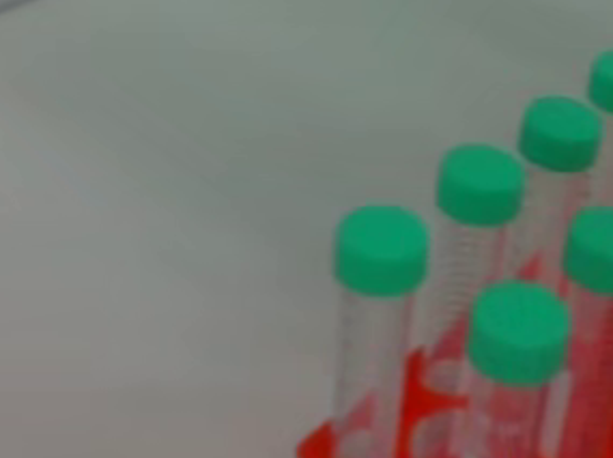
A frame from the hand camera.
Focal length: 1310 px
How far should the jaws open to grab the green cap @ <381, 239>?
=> 2.0 centimeters
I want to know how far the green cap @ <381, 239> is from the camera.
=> 29.0 centimeters
